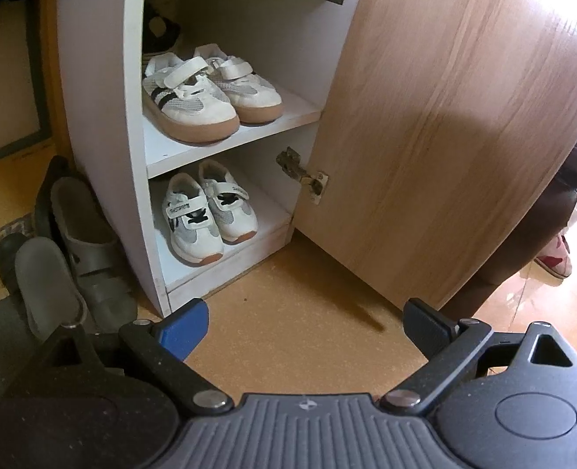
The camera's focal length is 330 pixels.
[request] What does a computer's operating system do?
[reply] It manages the computer's hardware and lets other programs run.
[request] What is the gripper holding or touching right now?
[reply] The gripper is not holding anything; its jaws are open and empty.
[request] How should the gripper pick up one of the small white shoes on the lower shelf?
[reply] Grip it gently without crushing it.
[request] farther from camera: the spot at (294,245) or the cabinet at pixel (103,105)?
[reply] The spot at (294,245).
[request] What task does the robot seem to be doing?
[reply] Putting away or taking out shoes.
